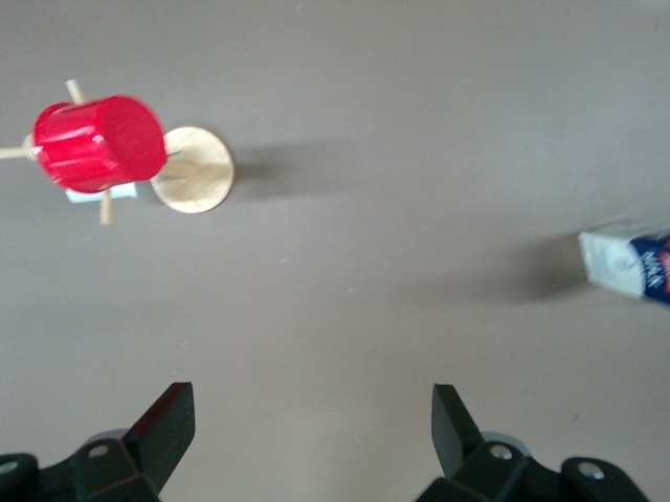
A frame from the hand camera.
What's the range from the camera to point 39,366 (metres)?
The camera is 0.662 metres from point 39,366.
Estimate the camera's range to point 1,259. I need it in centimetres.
I'd estimate 64.0 centimetres.
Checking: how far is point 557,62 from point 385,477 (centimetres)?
roughly 66.5 centimetres
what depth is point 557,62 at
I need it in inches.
Approximately 21.4 inches.
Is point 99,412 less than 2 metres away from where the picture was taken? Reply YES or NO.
YES
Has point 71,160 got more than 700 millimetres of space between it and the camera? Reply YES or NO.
NO
